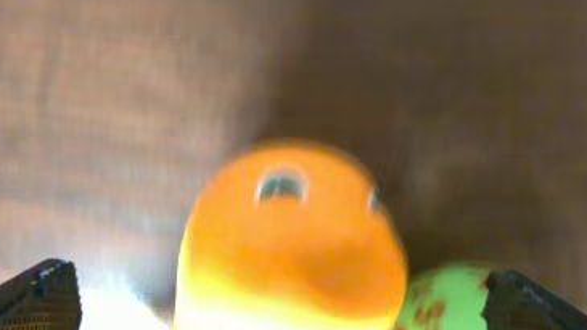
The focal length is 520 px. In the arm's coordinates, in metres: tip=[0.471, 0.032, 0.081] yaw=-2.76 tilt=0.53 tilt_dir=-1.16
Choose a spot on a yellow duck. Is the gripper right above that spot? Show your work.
Yellow duck: at (291, 277)
Going straight down, the gripper lands at: (279, 276)
Gap right in the picture ≈ 0.003 m
Gap up in the picture ≈ 0.000 m
Picture right, in the arm's axes = (cos(yaw), sin(yaw)) = (cos(-2.76), sin(-2.76)) = (-0.928, -0.372)
Picture up, in the arm's axes = (-sin(yaw), cos(yaw)) = (0.372, -0.928)
Move = gap right × picture right + gap up × picture up = 0.003 × (-0.928, -0.372) + 0.000 × (0.372, -0.928) = (-0.003, -0.001) m
New position = tip + move = (0.471, 0.032) + (-0.003, -0.001) = (0.468, 0.031) m
Distance to move = √((-0.003)² + (-0.001)²) = 0.003 m
Lined up (within 0.02 m)? 0.003 < 0.02, so yes
